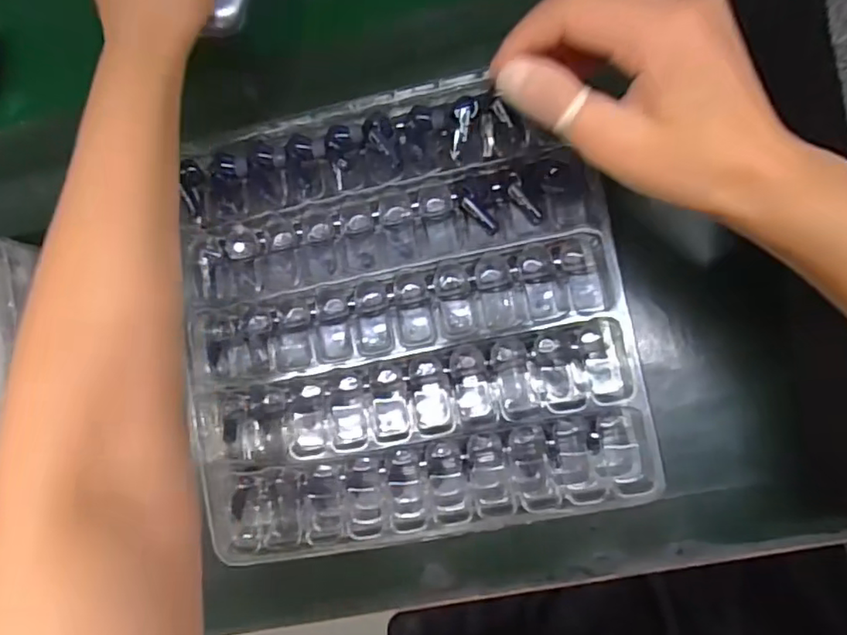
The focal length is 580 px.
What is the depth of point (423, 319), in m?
0.323
